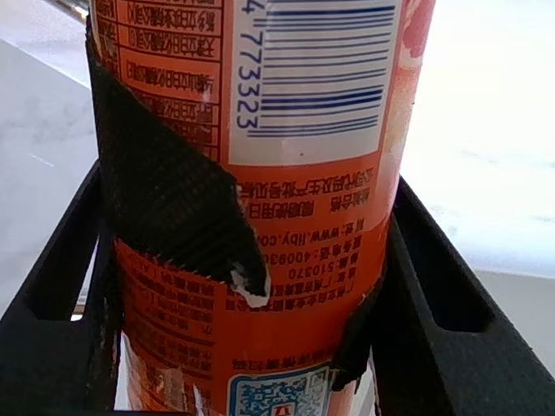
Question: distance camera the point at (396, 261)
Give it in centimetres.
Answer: 10.2 centimetres.

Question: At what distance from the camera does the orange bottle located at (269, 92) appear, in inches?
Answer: 2.9 inches.

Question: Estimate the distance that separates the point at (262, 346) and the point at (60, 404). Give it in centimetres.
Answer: 3.5 centimetres.

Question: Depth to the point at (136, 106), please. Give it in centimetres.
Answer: 7.8 centimetres.

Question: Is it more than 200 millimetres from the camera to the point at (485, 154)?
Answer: Yes.

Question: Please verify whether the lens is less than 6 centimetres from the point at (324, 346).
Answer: No.

